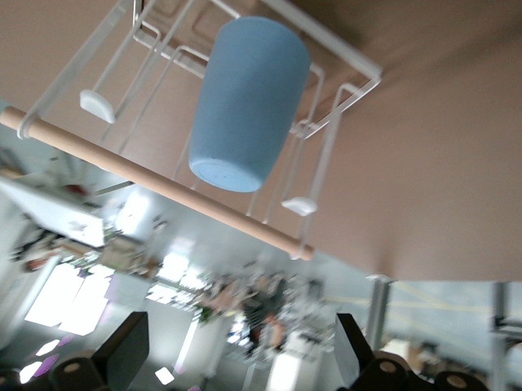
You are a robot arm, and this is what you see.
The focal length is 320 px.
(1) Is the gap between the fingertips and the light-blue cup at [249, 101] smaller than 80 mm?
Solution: Nope.
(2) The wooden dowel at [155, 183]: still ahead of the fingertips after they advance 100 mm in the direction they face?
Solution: Nope.
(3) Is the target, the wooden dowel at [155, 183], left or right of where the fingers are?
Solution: Left.
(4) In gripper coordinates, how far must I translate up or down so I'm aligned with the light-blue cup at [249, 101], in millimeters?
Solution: Up: 121 mm.
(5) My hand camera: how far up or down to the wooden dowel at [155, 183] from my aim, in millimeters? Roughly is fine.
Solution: Up: 67 mm.
